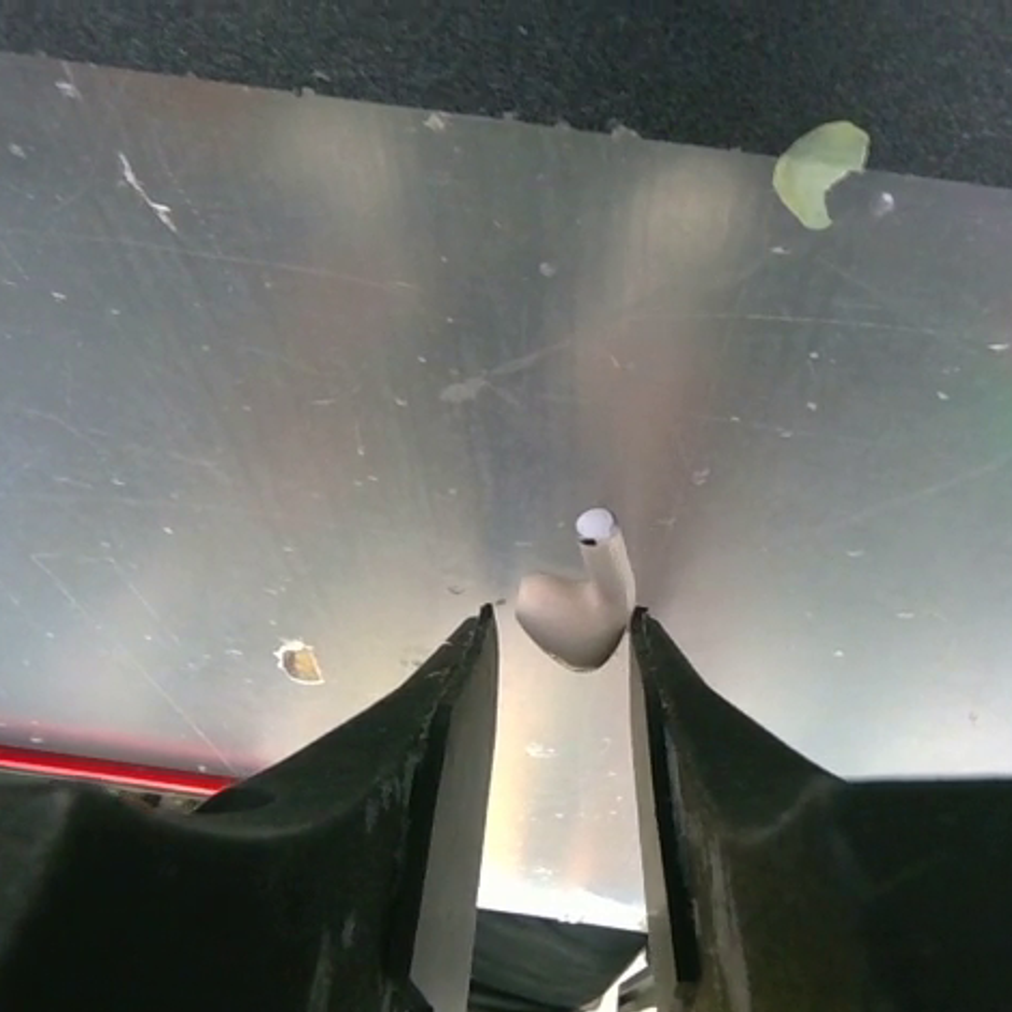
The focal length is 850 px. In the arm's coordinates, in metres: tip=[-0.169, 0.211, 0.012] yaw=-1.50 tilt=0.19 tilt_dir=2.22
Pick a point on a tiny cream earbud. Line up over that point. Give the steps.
Tiny cream earbud: at (575, 619)
Where the gripper would land: (563, 633)
Offset right in the image ≈ 0.003 m
Offset up in the image ≈ 0.011 m
Image right, in the arm's axes = (cos(yaw), sin(yaw)) = (cos(-1.50), sin(-1.50)) = (0.071, -0.997)
Image up, in the arm's axes = (-sin(yaw), cos(yaw)) = (0.997, 0.071)
Move = offset right * image right + offset up * image up = 0.003 * (0.071, -0.997) + 0.011 * (0.997, 0.071) = (0.011, -0.002) m
Goal = tip + move = (-0.169, 0.211) + (0.011, -0.002) = (-0.158, 0.209) m
Length of the move = sqrt(0.011^2 + (-0.002)^2) = 0.011 m
Already lined up (within 0.02 m)? 0.011 < 0.02, so yes
